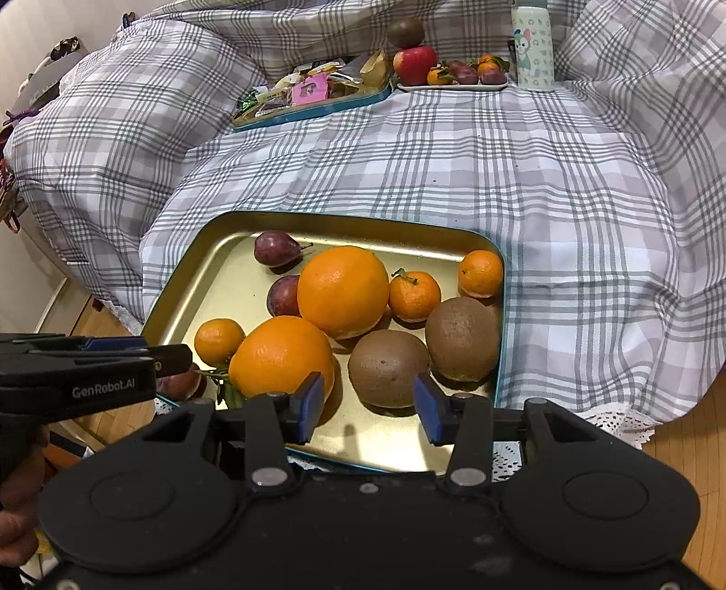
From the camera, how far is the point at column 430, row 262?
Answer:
0.301 m
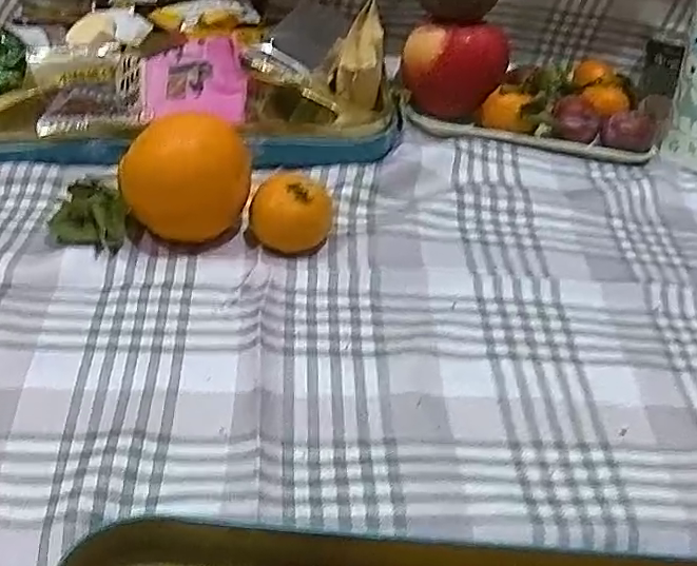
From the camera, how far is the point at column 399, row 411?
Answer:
0.344 m
